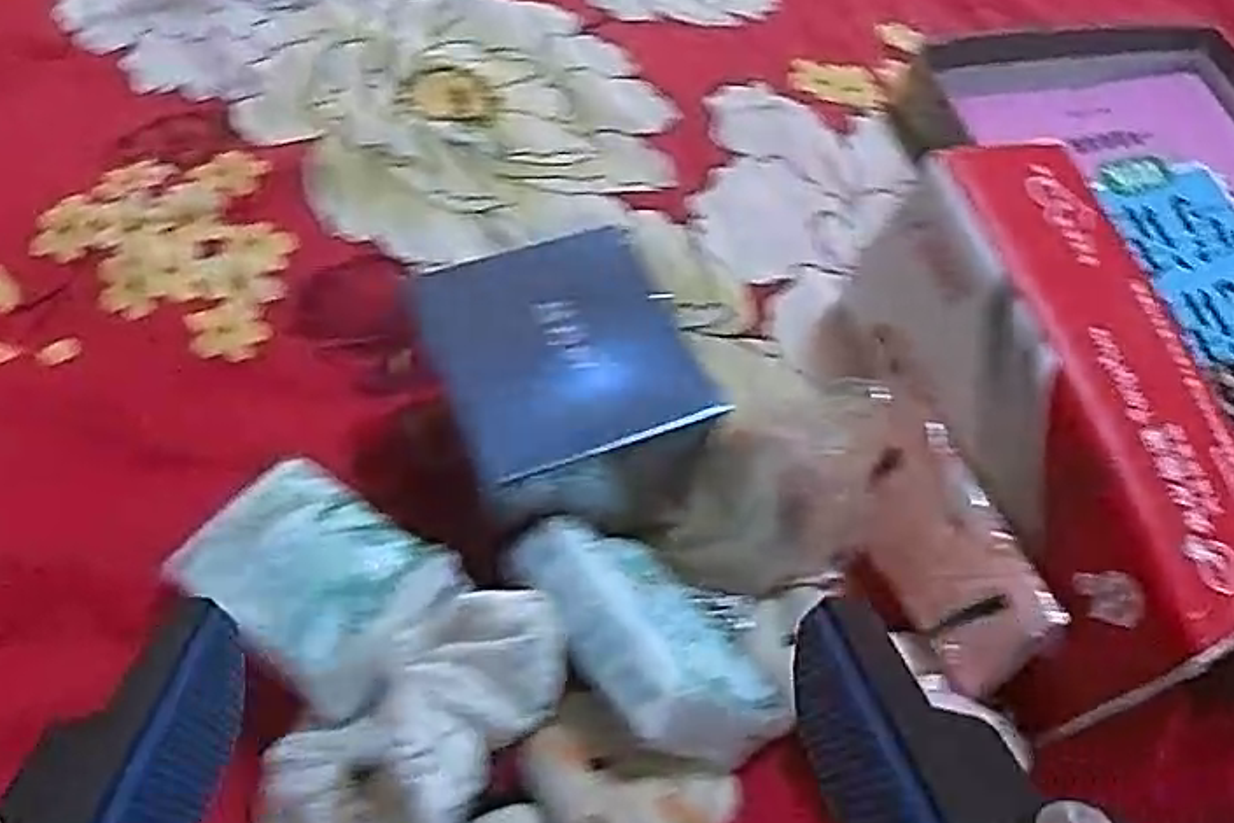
need width of the dark blue box
Around 2.9 inches.
Can you tell me whether the red floral blanket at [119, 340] or the dark blue box is closer to the camera?
The dark blue box.
What's the distance to the white scrunchie from the camera position?
Around 8.3 inches.
